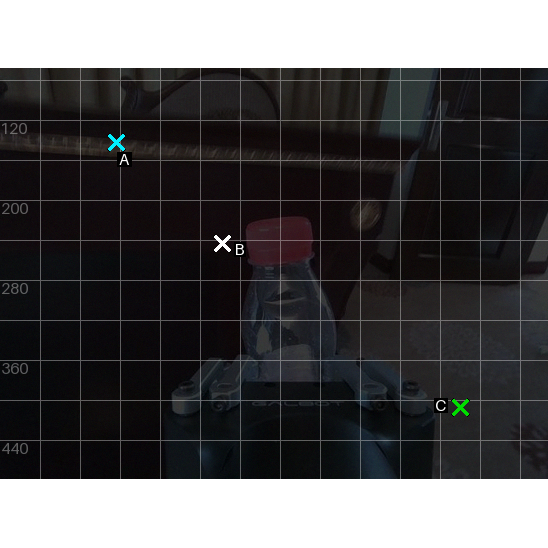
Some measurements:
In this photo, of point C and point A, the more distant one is point C.
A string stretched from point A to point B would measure 15.9 centimeters.
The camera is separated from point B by 42.4 centimeters.
